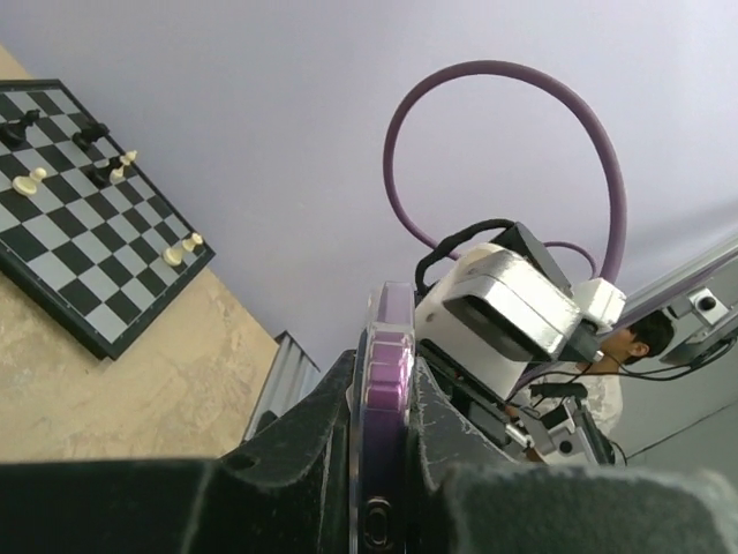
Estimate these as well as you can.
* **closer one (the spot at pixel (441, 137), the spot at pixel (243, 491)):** the spot at pixel (243, 491)
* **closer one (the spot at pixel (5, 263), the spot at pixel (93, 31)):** the spot at pixel (5, 263)
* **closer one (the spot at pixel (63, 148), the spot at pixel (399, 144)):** the spot at pixel (63, 148)
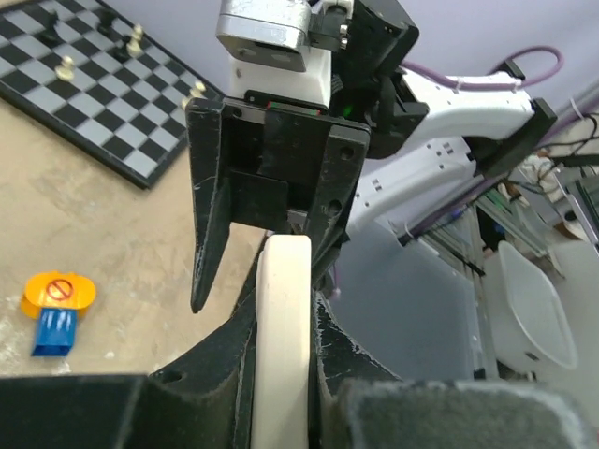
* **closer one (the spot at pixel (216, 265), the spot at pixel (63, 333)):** the spot at pixel (216, 265)
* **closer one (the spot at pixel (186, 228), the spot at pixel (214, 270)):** the spot at pixel (214, 270)
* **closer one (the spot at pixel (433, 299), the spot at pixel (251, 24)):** the spot at pixel (251, 24)
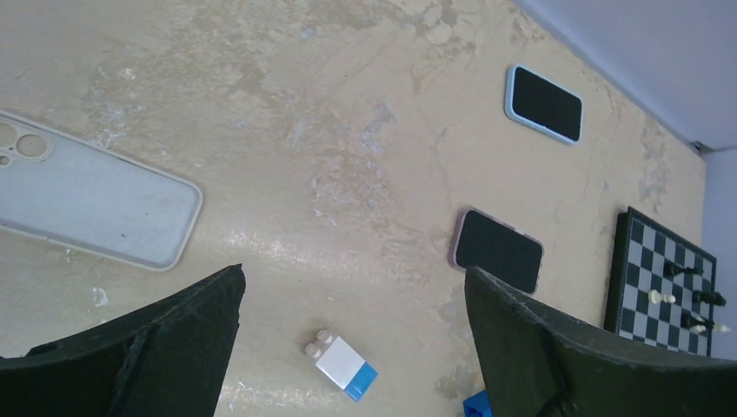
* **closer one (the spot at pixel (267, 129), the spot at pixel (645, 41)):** the spot at pixel (267, 129)
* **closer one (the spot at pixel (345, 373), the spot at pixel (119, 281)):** the spot at pixel (119, 281)
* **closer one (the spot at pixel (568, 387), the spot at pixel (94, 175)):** the spot at pixel (568, 387)
